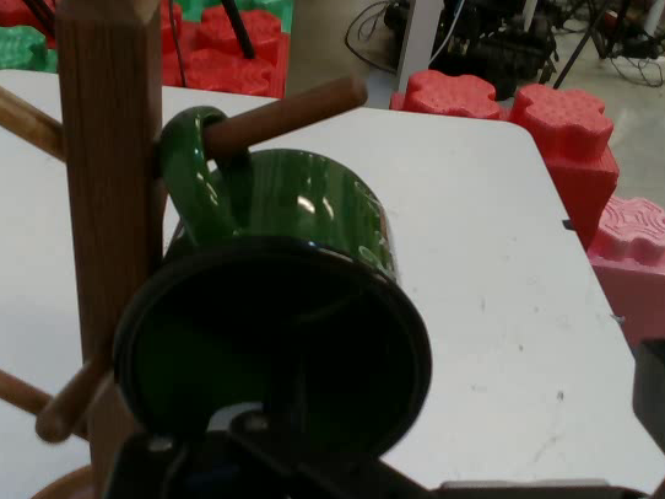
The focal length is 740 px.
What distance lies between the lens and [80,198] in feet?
0.685

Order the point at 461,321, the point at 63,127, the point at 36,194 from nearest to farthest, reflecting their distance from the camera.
the point at 63,127 < the point at 461,321 < the point at 36,194

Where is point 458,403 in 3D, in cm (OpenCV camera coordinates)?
(8.7, 10.7, 51.7)

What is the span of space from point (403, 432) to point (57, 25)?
14.7cm

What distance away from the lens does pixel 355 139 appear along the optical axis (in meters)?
0.786

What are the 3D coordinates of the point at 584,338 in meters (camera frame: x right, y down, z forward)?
(0.196, 0.069, 0.583)

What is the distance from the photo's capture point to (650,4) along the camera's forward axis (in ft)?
9.194

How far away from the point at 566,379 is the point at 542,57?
1.742 meters

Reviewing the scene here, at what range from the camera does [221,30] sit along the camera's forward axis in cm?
108.5

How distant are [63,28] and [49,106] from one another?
2.084 ft

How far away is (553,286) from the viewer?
2.064ft

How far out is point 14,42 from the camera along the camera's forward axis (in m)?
1.014

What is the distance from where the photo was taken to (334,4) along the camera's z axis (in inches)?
104.81

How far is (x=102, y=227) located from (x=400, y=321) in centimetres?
8.9

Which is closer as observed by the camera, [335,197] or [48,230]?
[335,197]

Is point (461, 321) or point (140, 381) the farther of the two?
point (461, 321)

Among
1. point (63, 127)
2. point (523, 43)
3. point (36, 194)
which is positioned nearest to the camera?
point (63, 127)

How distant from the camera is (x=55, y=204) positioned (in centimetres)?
63.9

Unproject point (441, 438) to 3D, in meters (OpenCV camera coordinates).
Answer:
(0.071, 0.124, 0.493)

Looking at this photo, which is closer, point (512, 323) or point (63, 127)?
point (63, 127)

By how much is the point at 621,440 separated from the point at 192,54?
29.75 inches

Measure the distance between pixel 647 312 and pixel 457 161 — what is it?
20.65 inches

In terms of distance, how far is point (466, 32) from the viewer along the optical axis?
6.751ft
